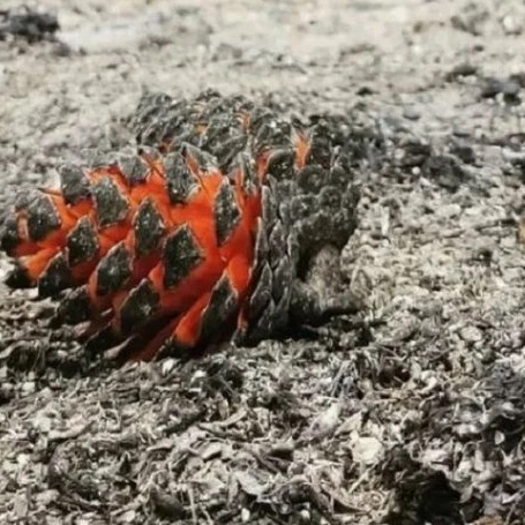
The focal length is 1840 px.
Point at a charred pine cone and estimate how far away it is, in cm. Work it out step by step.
Pixel: (192, 230)
Edge pixels: (12, 271), (354, 199)
Size in pixels = sqrt((354 - 12)^2 + (271 - 199)^2) = 349 px
True size: about 10.3 cm
Depth = focal length * true size / size in pixels = 1840 * 10.3 / 349 = 54.3 cm
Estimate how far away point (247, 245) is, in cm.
53.8
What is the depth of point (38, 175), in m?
0.646
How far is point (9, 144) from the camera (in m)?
0.673
